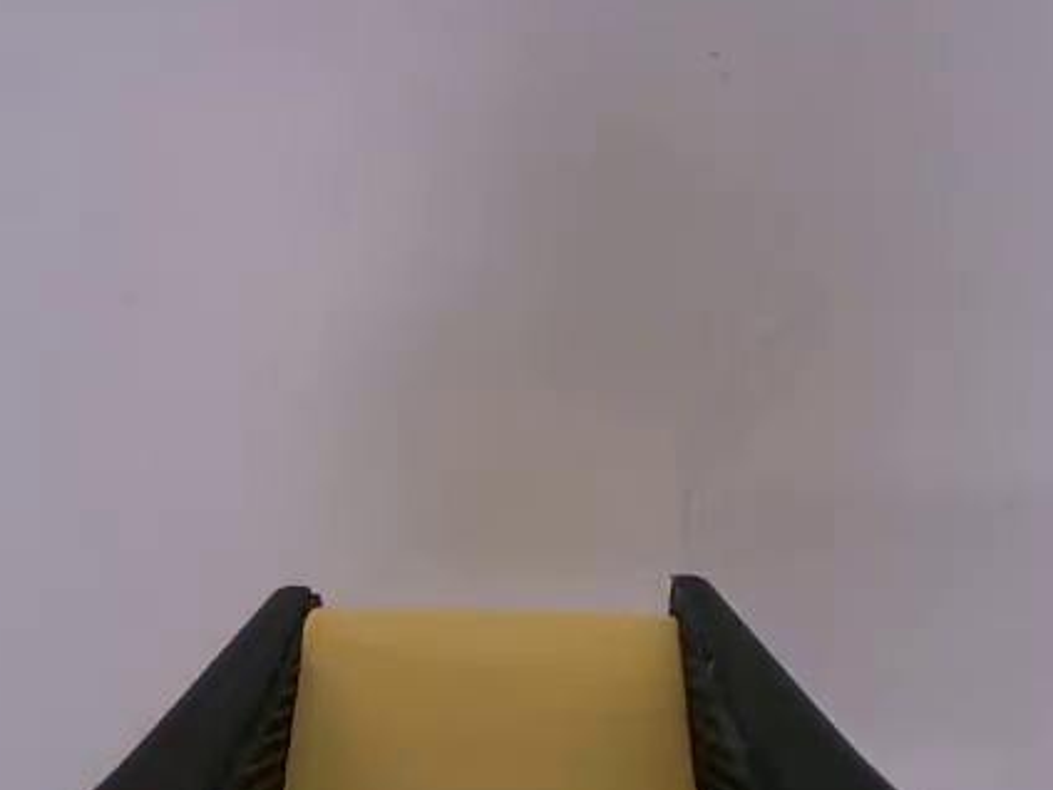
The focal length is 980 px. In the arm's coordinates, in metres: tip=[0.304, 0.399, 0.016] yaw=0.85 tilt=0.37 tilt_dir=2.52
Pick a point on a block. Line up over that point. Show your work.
Block: pixel (492, 744)
Where the gripper would land: (487, 639)
Offset right in the picture: about 0.001 m
Offset up in the picture: about 0.001 m
Picture right, in the arm's axes = (cos(yaw), sin(yaw)) = (cos(0.85), sin(0.85)) = (0.660, 0.751)
Picture up, in the arm's axes = (-sin(yaw), cos(yaw)) = (-0.751, 0.660)
Move = offset right * picture right + offset up * picture up = 0.001 * (0.660, 0.751) + 0.001 * (-0.751, 0.660) = (0.000, 0.001) m
New position = tip + move = (0.304, 0.399) + (0.000, 0.001) = (0.304, 0.400) m
Distance to move = sqrt(0.000^2 + 0.001^2) = 0.001 m
Already lined up (within 0.02 m)? 0.001 < 0.02, so yes
